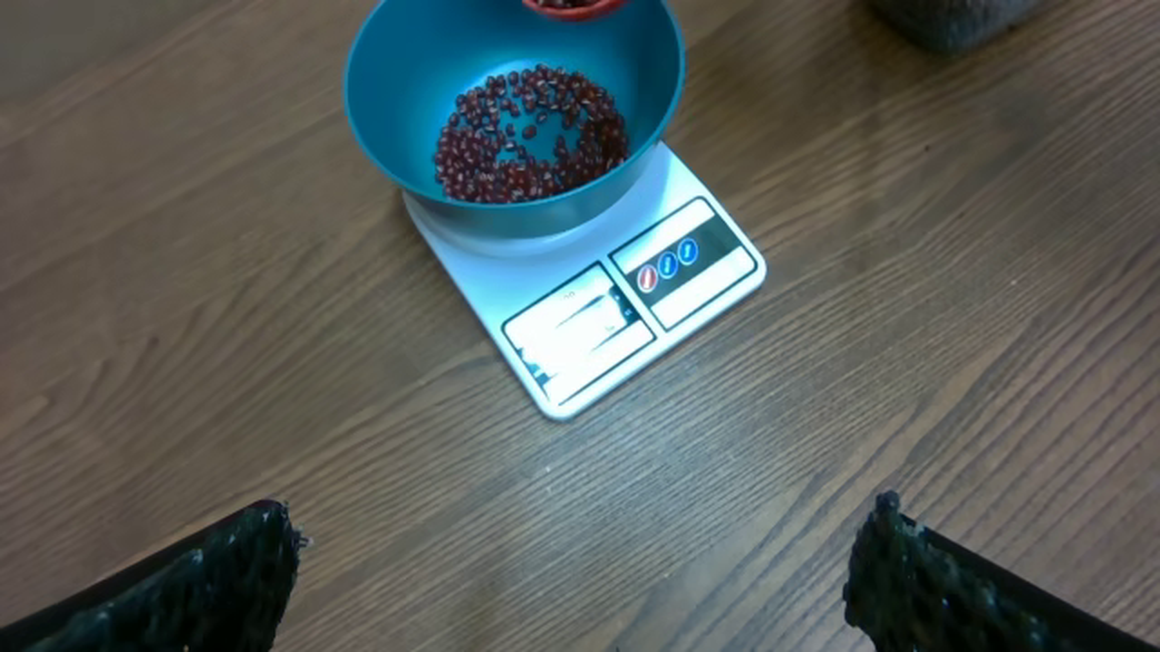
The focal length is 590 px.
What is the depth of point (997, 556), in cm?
28.7
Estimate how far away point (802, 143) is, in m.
0.379
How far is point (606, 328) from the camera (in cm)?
32.4
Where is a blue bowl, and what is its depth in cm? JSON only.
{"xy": [432, 44], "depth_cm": 33.5}
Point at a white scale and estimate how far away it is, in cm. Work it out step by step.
Location: (589, 297)
Edge pixels: (477, 313), (689, 171)
Span in pixels = √((689 - 477)² + (313 - 171)²) = 255 px
True span ≈ 15.0 cm
Distance from the camera = focal length · true span / span in pixels = 590 · 15.0 / 255 = 34.7 cm
